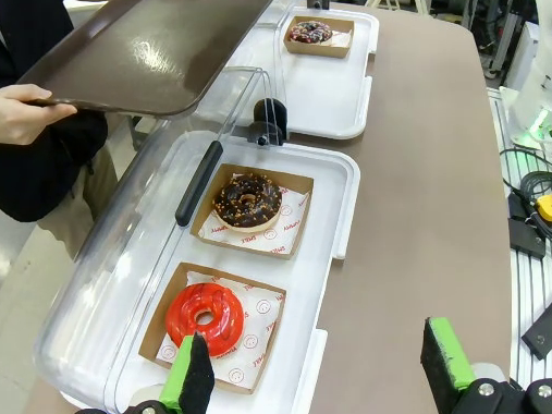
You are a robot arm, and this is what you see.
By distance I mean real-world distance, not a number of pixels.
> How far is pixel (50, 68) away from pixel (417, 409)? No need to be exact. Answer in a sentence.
Taking depth into account, pixel (50, 68) and pixel (417, 409) are 65 centimetres apart.
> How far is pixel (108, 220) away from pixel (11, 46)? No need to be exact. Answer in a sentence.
Taking depth into account, pixel (108, 220) and pixel (11, 46) are 33 centimetres apart.
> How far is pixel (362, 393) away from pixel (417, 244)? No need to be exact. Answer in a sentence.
Taking depth into account, pixel (362, 393) and pixel (417, 244) are 22 centimetres apart.
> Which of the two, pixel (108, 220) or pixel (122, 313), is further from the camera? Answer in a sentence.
Of pixel (108, 220) and pixel (122, 313), the more remote from the camera is pixel (108, 220).
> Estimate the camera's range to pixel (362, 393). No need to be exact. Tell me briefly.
Looking through the camera, pixel (362, 393) is about 41 centimetres away.
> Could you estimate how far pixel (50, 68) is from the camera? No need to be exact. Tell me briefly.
The distance from the camera to pixel (50, 68) is 47 centimetres.
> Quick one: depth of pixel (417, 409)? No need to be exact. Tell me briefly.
The depth of pixel (417, 409) is 40 centimetres.
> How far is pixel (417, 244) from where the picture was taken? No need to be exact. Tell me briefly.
From the lens, pixel (417, 244) is about 53 centimetres away.
